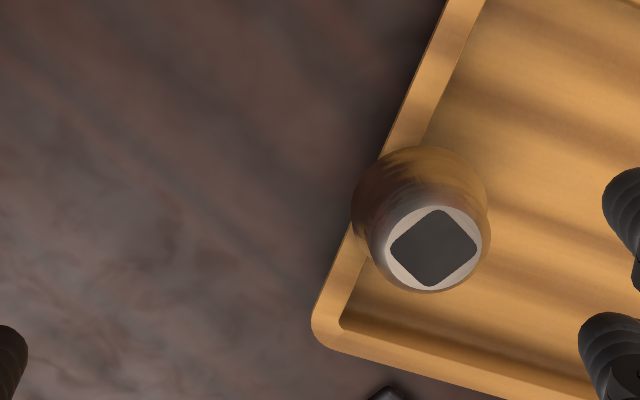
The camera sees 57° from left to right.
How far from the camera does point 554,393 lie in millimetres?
361

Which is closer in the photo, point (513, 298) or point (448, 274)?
point (448, 274)

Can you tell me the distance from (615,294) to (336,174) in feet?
0.63

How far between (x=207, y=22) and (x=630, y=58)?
217mm

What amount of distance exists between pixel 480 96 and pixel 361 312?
14.6cm

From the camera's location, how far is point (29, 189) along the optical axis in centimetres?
32.8

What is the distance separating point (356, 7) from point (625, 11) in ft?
0.44

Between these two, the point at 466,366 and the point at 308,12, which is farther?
the point at 466,366

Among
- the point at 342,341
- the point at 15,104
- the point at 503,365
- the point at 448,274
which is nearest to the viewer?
the point at 448,274

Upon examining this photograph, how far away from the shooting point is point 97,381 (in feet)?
1.26

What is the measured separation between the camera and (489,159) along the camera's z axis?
32.2 cm

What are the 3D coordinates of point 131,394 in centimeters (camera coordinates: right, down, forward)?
(-12.5, 12.9, 38.9)

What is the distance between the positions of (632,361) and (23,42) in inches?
11.73

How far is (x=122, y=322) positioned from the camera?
0.37 m

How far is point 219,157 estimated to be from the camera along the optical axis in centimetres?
32.2

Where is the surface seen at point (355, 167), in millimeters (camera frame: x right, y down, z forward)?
(20, -18, 327)

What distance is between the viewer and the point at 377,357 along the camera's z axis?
1.137 ft

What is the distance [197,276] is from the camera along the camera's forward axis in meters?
0.35

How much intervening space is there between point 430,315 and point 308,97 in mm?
157

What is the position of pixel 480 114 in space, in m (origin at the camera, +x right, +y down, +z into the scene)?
(0.086, -0.046, 0.312)

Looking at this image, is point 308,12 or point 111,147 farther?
point 111,147

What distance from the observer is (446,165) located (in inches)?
11.07

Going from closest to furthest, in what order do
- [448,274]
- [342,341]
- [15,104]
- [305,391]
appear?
1. [448,274]
2. [15,104]
3. [342,341]
4. [305,391]
